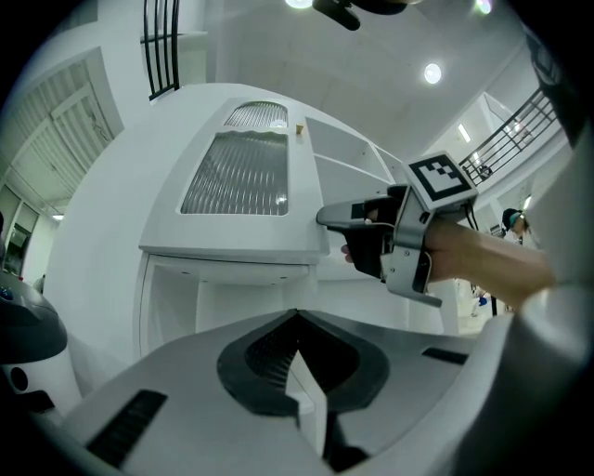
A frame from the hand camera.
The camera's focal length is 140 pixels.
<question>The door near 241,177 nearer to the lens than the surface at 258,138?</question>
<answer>yes</answer>
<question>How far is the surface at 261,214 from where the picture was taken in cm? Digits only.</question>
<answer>22.4</answer>
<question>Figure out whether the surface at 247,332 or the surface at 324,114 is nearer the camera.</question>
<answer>surface at 247,332</answer>
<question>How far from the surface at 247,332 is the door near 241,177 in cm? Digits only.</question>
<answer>26.3</answer>
